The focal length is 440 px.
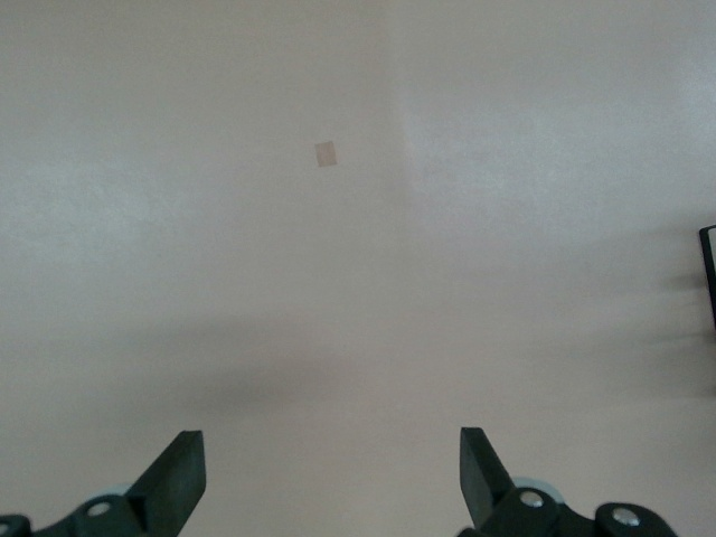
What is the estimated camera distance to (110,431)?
58.0 centimetres

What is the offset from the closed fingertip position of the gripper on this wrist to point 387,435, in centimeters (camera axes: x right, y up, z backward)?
(4.5, -15.4, -41.3)

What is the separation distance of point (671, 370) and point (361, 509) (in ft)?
1.483

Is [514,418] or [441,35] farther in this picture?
[514,418]

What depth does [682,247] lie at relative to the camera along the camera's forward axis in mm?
553

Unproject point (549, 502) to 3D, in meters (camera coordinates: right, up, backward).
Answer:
(0.045, -0.055, -0.102)

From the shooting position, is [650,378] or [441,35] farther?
[650,378]

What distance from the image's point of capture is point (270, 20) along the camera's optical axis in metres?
0.533

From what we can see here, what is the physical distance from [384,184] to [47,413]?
0.543 metres

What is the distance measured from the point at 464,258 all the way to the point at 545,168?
0.152 m

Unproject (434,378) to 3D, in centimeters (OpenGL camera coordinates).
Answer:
(9.6, -13.9, -57.0)

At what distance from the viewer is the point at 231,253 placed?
1.831 feet

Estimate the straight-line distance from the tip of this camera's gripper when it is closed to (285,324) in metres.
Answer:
0.411

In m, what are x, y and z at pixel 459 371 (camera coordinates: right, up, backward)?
(0.128, -0.130, -0.569)

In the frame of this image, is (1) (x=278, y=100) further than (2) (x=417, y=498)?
No

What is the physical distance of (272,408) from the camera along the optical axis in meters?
0.575

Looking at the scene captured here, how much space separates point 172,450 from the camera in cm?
13.3

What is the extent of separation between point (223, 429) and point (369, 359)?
21.8 centimetres

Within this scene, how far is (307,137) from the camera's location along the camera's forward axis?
54.5 centimetres

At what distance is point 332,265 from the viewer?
0.558 metres

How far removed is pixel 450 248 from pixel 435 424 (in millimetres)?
234

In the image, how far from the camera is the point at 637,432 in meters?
0.574

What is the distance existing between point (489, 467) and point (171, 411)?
0.555 m

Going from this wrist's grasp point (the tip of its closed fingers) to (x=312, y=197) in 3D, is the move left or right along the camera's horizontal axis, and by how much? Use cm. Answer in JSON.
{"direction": "left", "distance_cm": 5.2}

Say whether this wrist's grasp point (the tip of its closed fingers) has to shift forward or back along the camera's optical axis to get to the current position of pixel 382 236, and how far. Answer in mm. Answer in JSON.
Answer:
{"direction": "forward", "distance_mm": 391}
